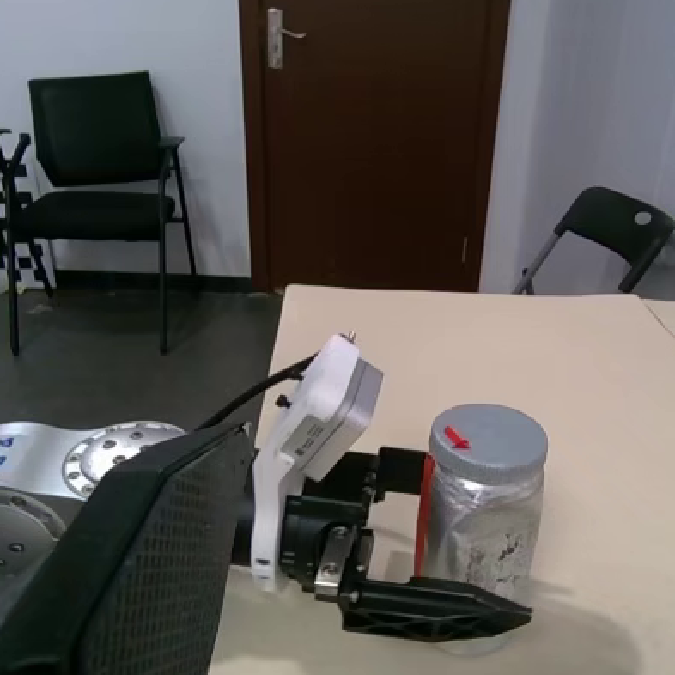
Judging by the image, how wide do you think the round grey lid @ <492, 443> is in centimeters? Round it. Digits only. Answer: 5
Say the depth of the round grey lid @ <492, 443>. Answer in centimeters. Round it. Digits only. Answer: 28
